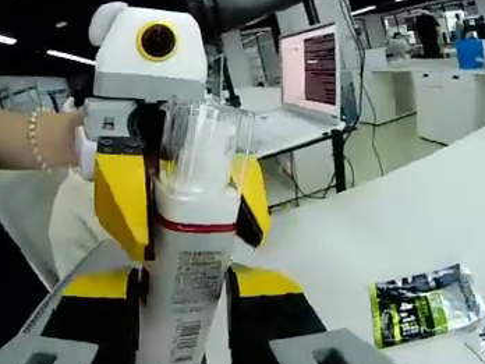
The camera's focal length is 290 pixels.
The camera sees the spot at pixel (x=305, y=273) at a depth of 17.2 inches.
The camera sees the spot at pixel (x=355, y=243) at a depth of 18.7 inches.
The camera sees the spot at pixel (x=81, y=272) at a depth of 9.9 inches.
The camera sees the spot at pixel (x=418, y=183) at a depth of 23.4 inches.
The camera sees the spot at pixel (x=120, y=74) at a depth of 6.6 inches.
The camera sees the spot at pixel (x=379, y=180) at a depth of 26.0 inches.
